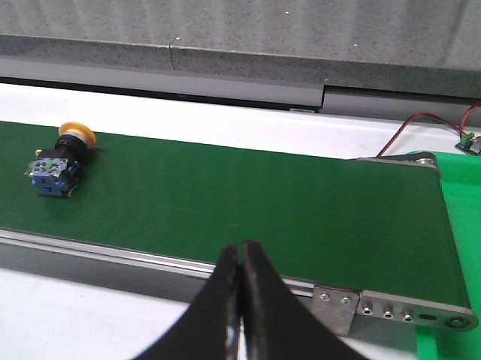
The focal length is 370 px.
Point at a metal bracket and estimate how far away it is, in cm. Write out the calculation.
Location: (334, 304)
Edges: (311, 307), (354, 314)
Size in pixels = √((354 − 311)² + (314 − 307)²) = 44 px
Actual size ≈ 3.3 cm
Depth = focal length × actual size ÷ size in pixels = 370 × 3.3 ÷ 44 = 27.8 cm
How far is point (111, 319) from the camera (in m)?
0.340
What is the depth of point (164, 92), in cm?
61.3
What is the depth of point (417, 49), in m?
0.508
